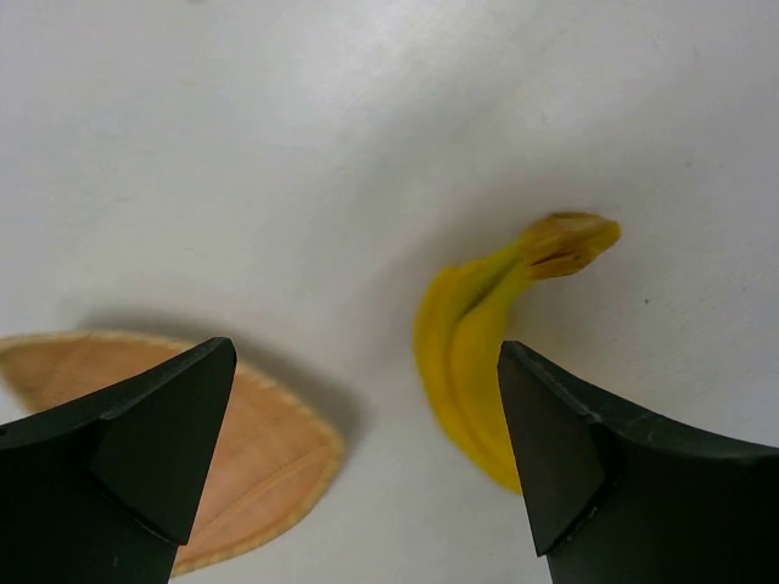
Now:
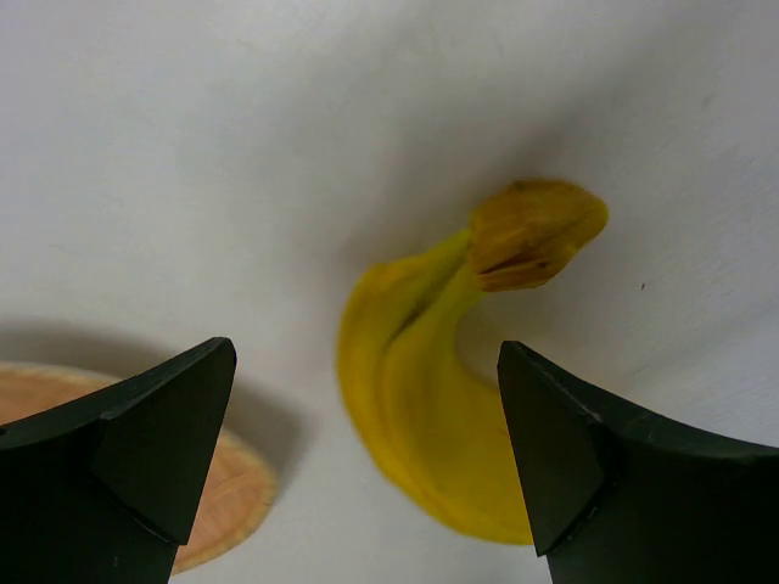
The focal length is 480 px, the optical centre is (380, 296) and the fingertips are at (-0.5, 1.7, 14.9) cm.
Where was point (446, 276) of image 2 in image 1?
[505, 270]
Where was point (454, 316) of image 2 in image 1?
[511, 298]
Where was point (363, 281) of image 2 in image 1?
[439, 276]
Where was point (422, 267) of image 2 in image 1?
[487, 264]
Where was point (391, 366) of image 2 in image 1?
[460, 340]
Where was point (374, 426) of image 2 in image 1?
[444, 396]
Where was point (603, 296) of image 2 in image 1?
[615, 308]
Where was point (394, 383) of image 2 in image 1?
[462, 351]
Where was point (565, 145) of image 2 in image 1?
[590, 191]
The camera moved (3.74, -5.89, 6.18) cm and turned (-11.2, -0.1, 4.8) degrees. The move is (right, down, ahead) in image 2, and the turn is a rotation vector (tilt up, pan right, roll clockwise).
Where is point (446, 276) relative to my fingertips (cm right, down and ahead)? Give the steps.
In image 1: (505, 270)
Lens distortion: small
With the camera's turn undone = (505, 270) rotated by (11.2, 0.1, -4.8) degrees = (503, 163)
Shift in y = 163 - 276 = -113 px
Pixels from centre = 163 - 296 = -133 px
Depth = (focal length · move down - pixels from centre · move ahead) / shift = (480 · (-5.89) - (-133) · 6.18) / (-113) = (-2827.2 - (-821.94)) / (-113) = -2005.26 / (-113) = 17.7 cm
Right of the camera = (x - centre x) · depth / focal length = (446 - 380) · 17.7 / 480 = 2.4 cm
Down from the camera = (y - centre y) · depth / focal length = (276 - 296) · 17.7 / 480 = -0.7 cm
From the fingertips = (right, down, depth) - fingertips = (2.4, -0.7, 17.7) - (-0.5, 1.7, 14.9) = (2.9, -2.4, 2.8) cm
Between the fingers? no
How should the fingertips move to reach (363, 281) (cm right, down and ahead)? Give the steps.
In image 1: (439, 276)
Lens distortion: small
With the camera's turn undone = (439, 276) rotated by (11.2, 0.1, -4.8) degrees = (436, 175)
Shift in y = 175 - 281 = -106 px
Pixels from centre = 175 - 296 = -121 px
Depth = (focal length · move down - pixels from centre · move ahead) / shift = (480 · (-5.89) - (-121) · 6.18) / (-106) = (-2827.2 - (-747.78)) / (-106) = -2079.42 / (-106) = 19.6 cm
Right of the camera = (x - centre x) · depth / focal length = (363 - 380) · 19.6 / 480 = -0.7 cm
Down from the camera = (y - centre y) · depth / focal length = (281 - 296) · 19.6 / 480 = -0.6 cm
From the fingertips = (right, down, depth) - fingertips = (-0.7, -0.6, 19.6) - (-0.5, 1.7, 14.9) = (-0.2, -2.3, 4.7) cm
Between the fingers? no
